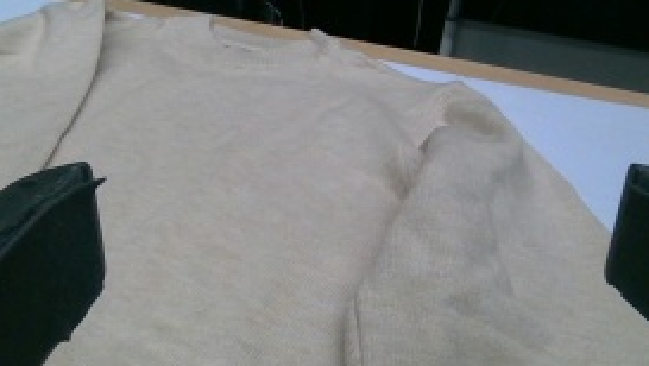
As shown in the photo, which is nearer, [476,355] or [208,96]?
[476,355]

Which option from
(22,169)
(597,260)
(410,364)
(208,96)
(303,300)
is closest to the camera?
(410,364)

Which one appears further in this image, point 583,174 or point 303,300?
point 583,174

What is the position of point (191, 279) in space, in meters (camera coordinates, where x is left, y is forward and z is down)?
(0.057, 0.220, 0.041)

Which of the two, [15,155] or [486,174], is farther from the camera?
[15,155]

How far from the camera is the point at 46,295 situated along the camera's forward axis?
70 millimetres

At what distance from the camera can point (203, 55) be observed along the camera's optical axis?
1.424ft

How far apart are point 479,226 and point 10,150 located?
0.259 metres

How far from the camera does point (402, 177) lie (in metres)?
0.284

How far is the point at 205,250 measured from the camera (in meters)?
0.236

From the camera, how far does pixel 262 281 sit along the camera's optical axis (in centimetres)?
22.2

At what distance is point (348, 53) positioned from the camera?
434 millimetres

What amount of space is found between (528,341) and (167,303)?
141mm

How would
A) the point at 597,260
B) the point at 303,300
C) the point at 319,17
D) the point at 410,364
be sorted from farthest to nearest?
1. the point at 319,17
2. the point at 597,260
3. the point at 303,300
4. the point at 410,364

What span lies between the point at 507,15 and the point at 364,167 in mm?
1492

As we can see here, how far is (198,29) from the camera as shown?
1.570 ft

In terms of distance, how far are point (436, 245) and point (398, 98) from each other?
0.193m

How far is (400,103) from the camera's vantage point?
366 millimetres

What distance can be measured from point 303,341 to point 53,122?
0.750 feet

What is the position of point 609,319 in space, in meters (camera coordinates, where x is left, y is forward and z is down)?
(-0.117, 0.216, 0.056)

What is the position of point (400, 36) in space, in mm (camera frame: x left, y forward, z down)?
(-259, 1761, -501)

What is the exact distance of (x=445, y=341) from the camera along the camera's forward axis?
178 mm

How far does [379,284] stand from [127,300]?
10.1cm
